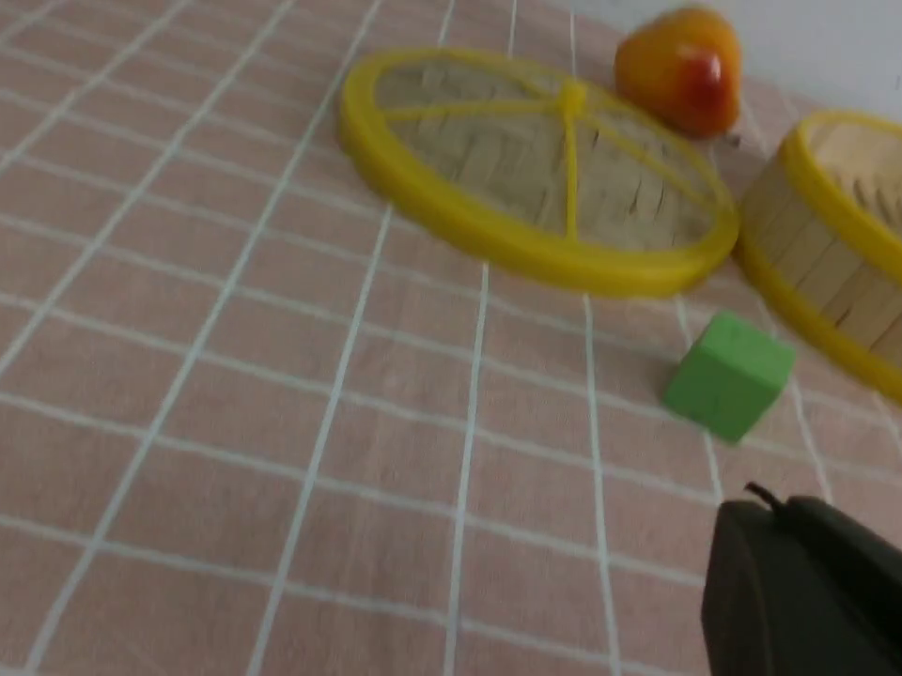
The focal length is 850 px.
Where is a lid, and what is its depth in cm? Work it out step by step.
Pixel: (538, 170)
Opposite edges: (341, 89), (729, 252)
Size in pixels = sqrt((729 - 341)^2 + (252 - 89)^2) = 421 px
Real size: about 20.7 cm
Depth = focal length * real size / size in pixels = 850 * 20.7 / 421 = 41.8 cm
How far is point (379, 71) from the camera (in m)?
0.432
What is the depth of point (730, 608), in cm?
10.5
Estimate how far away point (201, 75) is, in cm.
41.9
